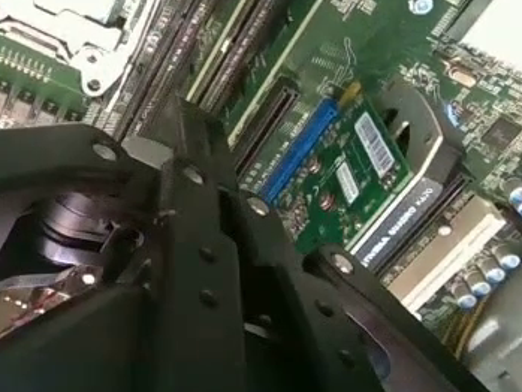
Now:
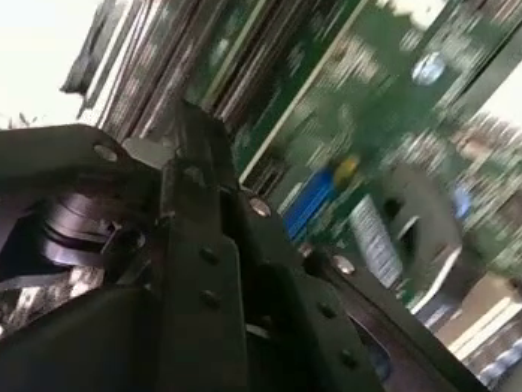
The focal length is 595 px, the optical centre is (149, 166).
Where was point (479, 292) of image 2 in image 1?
[468, 212]
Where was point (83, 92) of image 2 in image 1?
[120, 25]
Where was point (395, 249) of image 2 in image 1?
[391, 145]
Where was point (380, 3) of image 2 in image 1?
out of view
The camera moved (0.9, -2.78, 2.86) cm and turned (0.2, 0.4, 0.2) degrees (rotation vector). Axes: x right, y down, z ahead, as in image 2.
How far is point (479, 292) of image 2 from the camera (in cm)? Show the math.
Same point in image 1: (468, 212)
Lens distortion: small
Without the rotation = (468, 212) rotated by (-0.2, -0.4, -0.2) degrees = (463, 213)
Shift in y = 213 - 292 = -79 px
Pixels from centre = 213 - 166 = 47 px
Depth = (focal length × move down - pixels from centre × move ahead) / shift = (595 × (-2.78) - 47 × 2.86) / (-79) = (-1654.1 - 134.42) / (-79) = -1788.52 / (-79) = 22.6 cm
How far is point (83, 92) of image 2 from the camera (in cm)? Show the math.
Same point in image 1: (120, 25)
Lens distortion: small
Without the rotation = (120, 25) rotated by (-0.2, -0.4, -0.2) degrees = (115, 27)
Shift in y = 27 - 92 = -65 px
Pixels from centre = 27 - 166 = -139 px
Depth = (focal length × move down - pixels from centre × move ahead) / shift = (595 × (-2.78) - (-139) × 2.86) / (-65) = (-1654.1 - (-397.54)) / (-65) = -1256.56 / (-65) = 19.3 cm
